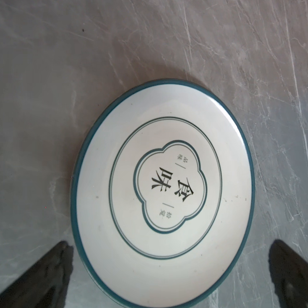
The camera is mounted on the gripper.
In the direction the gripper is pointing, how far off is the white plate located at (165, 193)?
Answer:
Roughly 3.2 inches.
